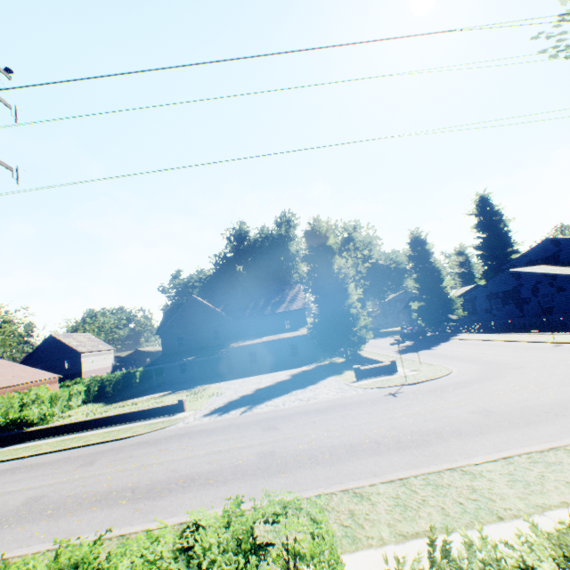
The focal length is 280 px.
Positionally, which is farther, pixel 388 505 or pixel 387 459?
pixel 387 459

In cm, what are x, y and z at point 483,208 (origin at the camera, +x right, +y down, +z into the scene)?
(4120, -1583, 5925)

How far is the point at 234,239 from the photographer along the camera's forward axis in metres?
59.1

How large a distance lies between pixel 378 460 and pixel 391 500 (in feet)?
6.95

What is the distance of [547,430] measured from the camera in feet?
27.2

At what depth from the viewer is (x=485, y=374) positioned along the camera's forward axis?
15289 millimetres

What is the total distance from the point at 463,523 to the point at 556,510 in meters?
1.65

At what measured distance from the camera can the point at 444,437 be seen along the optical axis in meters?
8.95

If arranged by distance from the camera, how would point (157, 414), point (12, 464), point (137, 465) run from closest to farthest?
point (137, 465)
point (12, 464)
point (157, 414)

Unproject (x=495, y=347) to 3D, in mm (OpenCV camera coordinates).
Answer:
(16710, 4981, 22609)

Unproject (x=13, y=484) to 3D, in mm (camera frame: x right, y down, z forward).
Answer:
(-10869, 8013, 11422)

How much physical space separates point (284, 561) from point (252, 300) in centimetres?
3952

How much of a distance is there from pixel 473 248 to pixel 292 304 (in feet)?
145

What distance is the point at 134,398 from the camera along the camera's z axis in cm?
3023

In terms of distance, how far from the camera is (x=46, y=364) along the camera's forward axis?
173 feet

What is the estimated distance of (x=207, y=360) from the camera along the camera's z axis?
38781mm

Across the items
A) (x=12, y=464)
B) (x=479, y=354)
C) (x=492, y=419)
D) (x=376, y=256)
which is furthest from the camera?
(x=376, y=256)

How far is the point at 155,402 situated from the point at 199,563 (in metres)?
25.5

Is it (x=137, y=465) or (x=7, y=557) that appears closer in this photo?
(x=7, y=557)

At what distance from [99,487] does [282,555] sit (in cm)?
911

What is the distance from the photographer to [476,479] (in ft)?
21.1

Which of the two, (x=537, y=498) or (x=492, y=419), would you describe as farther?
(x=492, y=419)

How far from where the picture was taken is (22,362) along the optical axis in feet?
172
